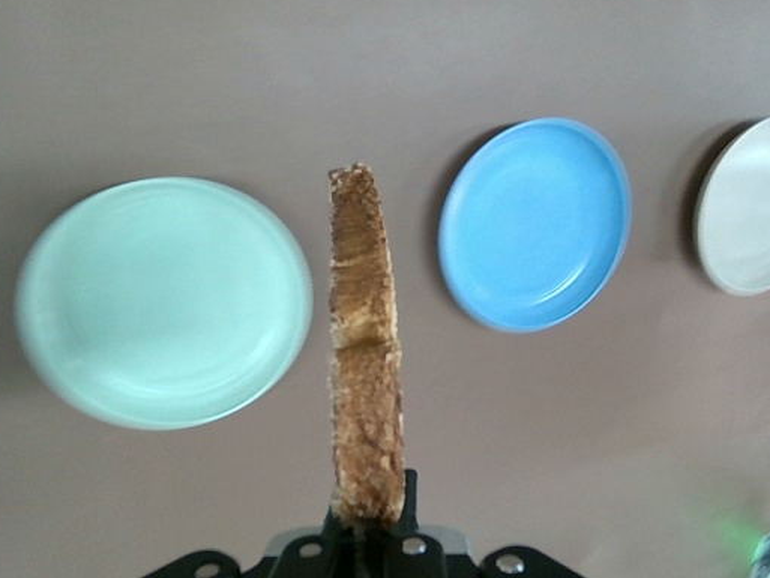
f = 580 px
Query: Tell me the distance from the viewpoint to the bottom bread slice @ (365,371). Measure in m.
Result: 0.127 m.
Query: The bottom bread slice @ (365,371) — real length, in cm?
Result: 3.8 cm.
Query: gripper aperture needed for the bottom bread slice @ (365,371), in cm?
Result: 1.4 cm.
